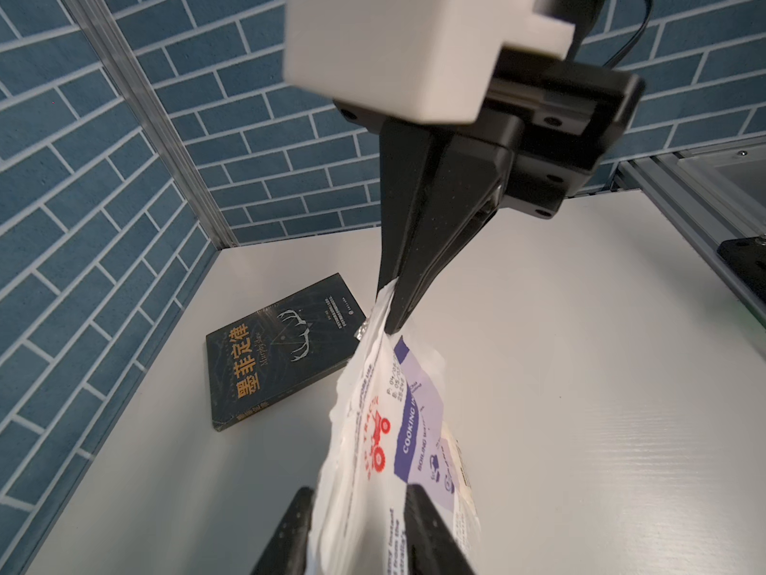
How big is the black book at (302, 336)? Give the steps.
Real span ≈ 20.8 cm
Edge pixels: (209, 385), (360, 307)
Apparent span = sqrt((360 - 209)^2 + (385 - 307)^2) = 170 px
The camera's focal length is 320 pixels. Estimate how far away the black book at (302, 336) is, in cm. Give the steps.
Distance from the camera = focal length * real span / apparent span = 320 * 20.8 / 170 = 39.2 cm
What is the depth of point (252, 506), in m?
0.300
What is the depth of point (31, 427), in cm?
33.4
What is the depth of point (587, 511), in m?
0.242
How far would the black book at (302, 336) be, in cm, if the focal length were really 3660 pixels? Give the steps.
Distance from the camera = focal length * real span / apparent span = 3660 * 20.8 / 170 = 447.8 cm
